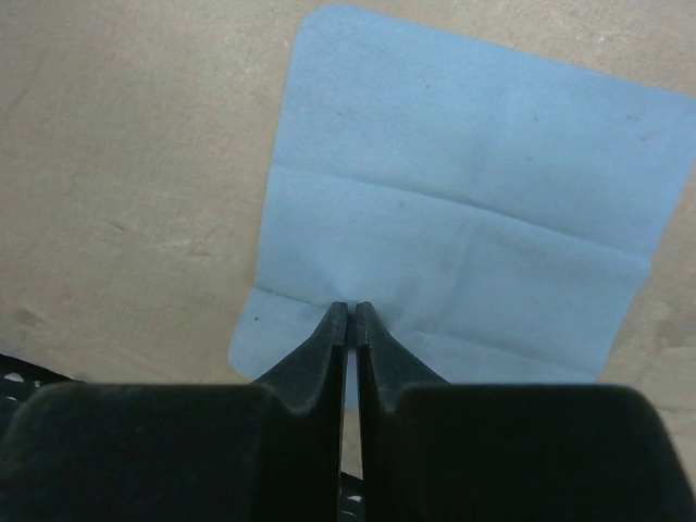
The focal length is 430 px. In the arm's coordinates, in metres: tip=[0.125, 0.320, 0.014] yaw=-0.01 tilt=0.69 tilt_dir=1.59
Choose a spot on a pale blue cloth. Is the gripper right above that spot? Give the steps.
Pale blue cloth: at (468, 208)
Where the gripper would land: (352, 309)
Gap right in the image ≈ 0.039 m
Gap up in the image ≈ 0.036 m
Image right, in the arm's axes = (cos(yaw), sin(yaw)) = (cos(-0.01), sin(-0.01)) = (1.000, -0.010)
Image up, in the arm's axes = (-sin(yaw), cos(yaw)) = (0.010, 1.000)
Move = gap right * image right + gap up * image up = 0.039 * (1.000, -0.010) + 0.036 * (0.010, 1.000) = (0.039, 0.036) m
Target = tip + move = (0.125, 0.320) + (0.039, 0.036) = (0.164, 0.356) m
Distance to move = sqrt(0.039^2 + 0.036^2) = 0.053 m
Lined up (within 0.02 m)? 0.053 >= 0.02, so no
